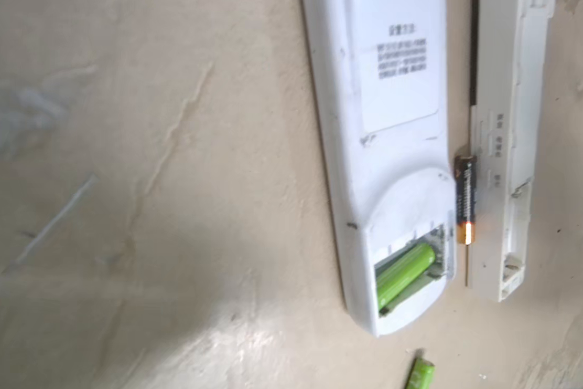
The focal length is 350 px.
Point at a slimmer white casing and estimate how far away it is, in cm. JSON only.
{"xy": [512, 91], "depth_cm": 15.8}
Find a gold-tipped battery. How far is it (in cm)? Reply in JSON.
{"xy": [465, 201], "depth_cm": 17.9}
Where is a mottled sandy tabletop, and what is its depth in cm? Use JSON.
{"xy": [77, 233], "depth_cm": 8.3}
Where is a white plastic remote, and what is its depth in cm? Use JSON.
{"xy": [377, 91], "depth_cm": 11.3}
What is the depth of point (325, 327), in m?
0.143
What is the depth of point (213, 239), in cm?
10.5
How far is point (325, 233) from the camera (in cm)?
13.3
